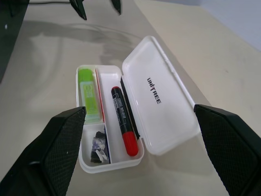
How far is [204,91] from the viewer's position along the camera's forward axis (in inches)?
15.46

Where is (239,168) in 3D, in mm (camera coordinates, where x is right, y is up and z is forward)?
(44, -27, 62)

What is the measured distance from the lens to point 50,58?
13.41 inches

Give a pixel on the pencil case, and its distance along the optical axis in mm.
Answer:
(158, 97), 240 mm

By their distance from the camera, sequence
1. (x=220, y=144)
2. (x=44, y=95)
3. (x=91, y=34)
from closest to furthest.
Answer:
1. (x=220, y=144)
2. (x=44, y=95)
3. (x=91, y=34)

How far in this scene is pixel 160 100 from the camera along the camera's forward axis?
0.235 metres

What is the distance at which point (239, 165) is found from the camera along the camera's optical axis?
62mm

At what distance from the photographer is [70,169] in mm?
75

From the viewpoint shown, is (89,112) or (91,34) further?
(91,34)

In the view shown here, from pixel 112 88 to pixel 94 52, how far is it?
136mm

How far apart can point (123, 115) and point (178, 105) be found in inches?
3.76

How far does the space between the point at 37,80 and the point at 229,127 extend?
318 mm

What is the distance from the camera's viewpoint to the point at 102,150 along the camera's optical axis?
22.5cm

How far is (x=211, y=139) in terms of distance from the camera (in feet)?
0.267

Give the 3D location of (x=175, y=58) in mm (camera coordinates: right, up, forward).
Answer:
(139, 115, 468)

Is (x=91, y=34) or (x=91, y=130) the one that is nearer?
(x=91, y=130)

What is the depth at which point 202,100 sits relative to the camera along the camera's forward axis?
0.369 meters

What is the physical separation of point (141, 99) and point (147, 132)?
0.058 meters
